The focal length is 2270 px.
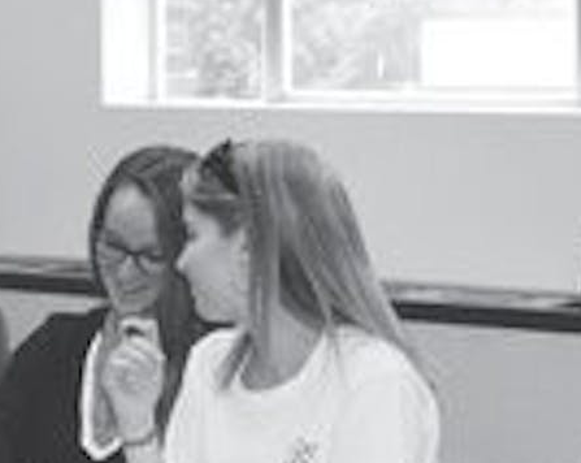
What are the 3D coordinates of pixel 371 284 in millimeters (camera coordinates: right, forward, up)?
(103, 2910, -67)

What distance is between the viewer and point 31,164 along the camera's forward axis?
17.9 feet

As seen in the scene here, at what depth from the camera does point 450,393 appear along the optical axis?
4601 millimetres

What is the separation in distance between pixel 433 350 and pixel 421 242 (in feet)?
1.18

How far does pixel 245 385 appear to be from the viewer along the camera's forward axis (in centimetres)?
291

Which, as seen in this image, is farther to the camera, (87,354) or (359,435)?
(87,354)

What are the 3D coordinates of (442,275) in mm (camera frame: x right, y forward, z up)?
(323, 4845, -93)

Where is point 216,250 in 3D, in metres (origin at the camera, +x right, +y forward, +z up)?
(-0.09, 2.86, -0.02)

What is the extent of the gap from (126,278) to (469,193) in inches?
64.5

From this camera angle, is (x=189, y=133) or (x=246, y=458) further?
(x=189, y=133)

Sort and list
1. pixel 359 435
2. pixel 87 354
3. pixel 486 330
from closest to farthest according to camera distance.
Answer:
pixel 359 435 → pixel 87 354 → pixel 486 330

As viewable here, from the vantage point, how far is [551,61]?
15.9 ft

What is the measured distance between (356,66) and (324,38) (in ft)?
0.38

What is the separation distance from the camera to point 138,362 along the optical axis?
2843 mm

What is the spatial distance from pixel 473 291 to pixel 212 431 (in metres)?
1.87

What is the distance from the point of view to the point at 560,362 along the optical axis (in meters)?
4.41

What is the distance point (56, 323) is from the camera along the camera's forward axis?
3.40m

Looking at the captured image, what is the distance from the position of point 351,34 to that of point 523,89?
0.45 m

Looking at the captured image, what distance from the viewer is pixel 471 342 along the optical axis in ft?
14.9

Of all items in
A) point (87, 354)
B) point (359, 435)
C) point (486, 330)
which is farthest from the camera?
point (486, 330)

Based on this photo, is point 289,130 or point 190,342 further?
point 289,130

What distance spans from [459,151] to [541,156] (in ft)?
0.63

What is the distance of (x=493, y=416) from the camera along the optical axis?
179 inches
